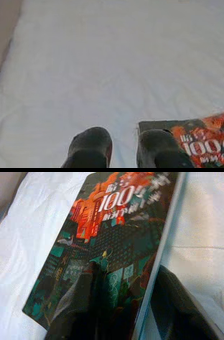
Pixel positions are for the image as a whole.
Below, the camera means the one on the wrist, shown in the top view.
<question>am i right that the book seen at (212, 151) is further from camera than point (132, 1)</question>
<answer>No</answer>
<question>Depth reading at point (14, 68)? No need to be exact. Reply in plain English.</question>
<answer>It's about 569 millimetres away.</answer>
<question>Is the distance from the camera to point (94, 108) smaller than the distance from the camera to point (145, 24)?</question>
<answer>Yes</answer>
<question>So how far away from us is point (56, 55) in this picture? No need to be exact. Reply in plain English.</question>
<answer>Somewhere near 632 millimetres.</answer>
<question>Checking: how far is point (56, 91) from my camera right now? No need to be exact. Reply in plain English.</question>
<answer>Estimated at 509 millimetres.</answer>
